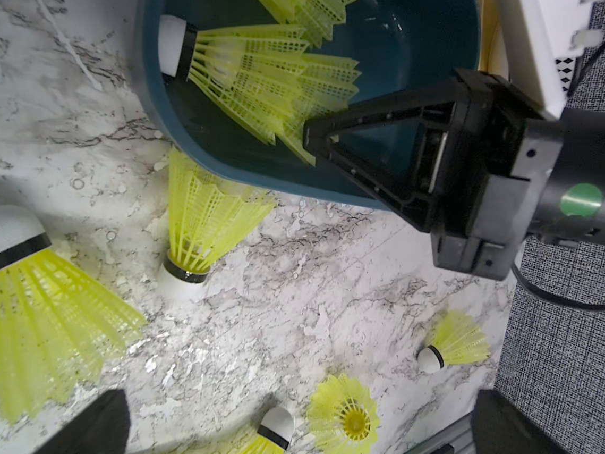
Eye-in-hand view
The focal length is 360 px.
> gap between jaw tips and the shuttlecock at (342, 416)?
approx. 27.3cm
